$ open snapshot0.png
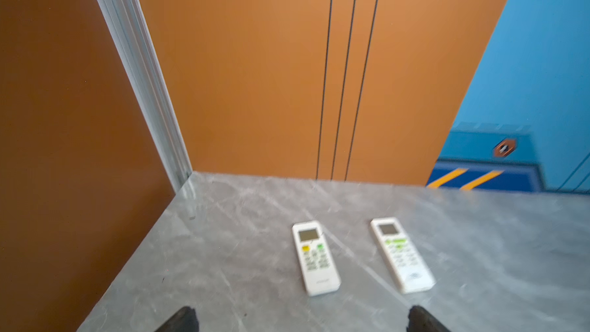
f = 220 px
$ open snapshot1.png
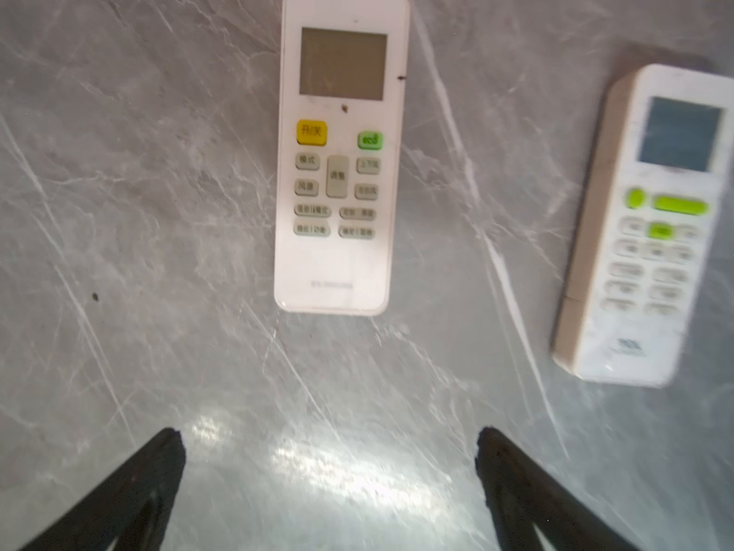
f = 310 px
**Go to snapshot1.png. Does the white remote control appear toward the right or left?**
right

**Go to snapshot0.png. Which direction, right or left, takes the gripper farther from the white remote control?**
left

